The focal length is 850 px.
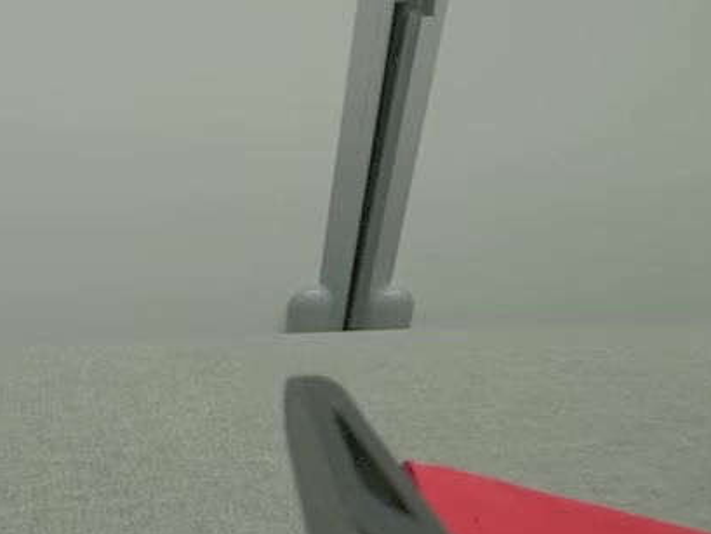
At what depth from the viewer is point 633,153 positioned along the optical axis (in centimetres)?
82.8

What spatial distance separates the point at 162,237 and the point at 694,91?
0.464 metres

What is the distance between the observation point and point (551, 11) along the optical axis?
2.457 feet

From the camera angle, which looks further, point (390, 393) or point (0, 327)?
point (0, 327)

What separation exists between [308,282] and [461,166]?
16.3cm

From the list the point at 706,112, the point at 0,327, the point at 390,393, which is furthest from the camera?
the point at 706,112

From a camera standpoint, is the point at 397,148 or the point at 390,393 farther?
the point at 397,148

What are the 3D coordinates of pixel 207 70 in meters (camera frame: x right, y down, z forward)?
(-0.117, -0.156, 0.683)

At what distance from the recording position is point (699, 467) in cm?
36.0

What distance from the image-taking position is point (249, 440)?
337 mm

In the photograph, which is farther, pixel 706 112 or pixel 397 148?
pixel 706 112

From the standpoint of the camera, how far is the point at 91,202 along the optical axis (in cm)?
69.5

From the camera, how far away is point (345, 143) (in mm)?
747

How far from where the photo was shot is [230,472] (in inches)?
12.35

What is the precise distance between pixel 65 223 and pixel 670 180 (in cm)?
53.6

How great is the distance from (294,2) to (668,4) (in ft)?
0.994

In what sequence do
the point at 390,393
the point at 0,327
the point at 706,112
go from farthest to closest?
the point at 706,112
the point at 0,327
the point at 390,393

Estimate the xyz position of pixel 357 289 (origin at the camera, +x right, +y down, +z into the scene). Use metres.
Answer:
(-0.001, 0.021, 0.827)

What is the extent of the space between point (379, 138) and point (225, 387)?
1.415 feet

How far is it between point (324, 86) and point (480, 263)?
230 millimetres

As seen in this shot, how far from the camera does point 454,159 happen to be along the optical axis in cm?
78.1

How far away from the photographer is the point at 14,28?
0.620 meters

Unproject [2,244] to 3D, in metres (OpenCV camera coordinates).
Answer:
(-0.296, -0.022, 0.685)
